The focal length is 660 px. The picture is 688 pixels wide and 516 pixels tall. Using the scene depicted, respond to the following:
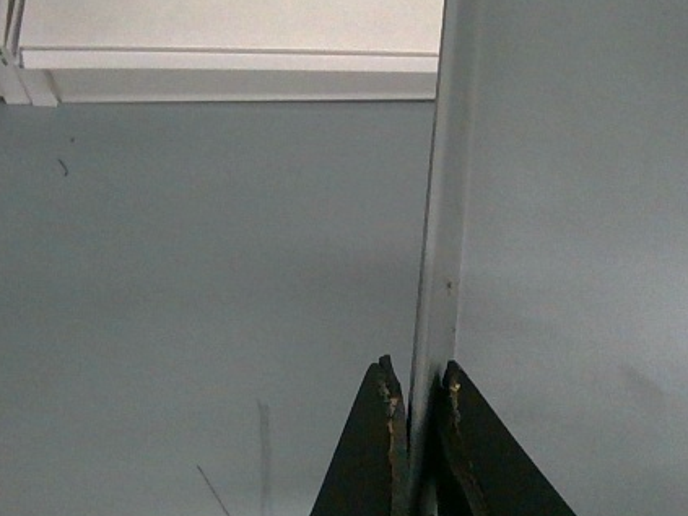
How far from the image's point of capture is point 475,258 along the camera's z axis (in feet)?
0.348

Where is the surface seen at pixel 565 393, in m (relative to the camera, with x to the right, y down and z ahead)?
(0.038, 0.023, 0.113)

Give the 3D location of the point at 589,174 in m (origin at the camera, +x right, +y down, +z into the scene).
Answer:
(0.042, -0.014, 0.113)

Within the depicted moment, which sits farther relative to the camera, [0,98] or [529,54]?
[0,98]

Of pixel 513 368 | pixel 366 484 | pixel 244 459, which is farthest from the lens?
pixel 244 459

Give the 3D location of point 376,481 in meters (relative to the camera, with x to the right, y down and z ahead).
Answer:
(0.004, 0.025, 0.074)

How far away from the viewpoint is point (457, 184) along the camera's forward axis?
0.110 metres

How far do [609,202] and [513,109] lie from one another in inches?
0.90

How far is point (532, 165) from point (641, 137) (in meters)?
0.021

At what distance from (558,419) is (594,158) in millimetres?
45

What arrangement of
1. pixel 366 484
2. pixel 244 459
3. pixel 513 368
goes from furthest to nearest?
1. pixel 244 459
2. pixel 513 368
3. pixel 366 484

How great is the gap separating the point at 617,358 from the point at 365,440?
2.20 inches

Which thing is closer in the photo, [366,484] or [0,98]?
[366,484]

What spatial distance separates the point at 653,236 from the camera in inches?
4.46

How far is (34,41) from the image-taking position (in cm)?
87.1

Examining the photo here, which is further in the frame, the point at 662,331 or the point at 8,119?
the point at 8,119

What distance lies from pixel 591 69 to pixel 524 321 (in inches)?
1.90

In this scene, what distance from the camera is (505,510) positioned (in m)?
0.071

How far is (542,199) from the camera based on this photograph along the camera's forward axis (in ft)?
0.363

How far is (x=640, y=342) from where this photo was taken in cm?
11.4

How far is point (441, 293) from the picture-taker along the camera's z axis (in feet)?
0.315

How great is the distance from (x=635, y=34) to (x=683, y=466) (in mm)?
78

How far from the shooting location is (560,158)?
0.113 m
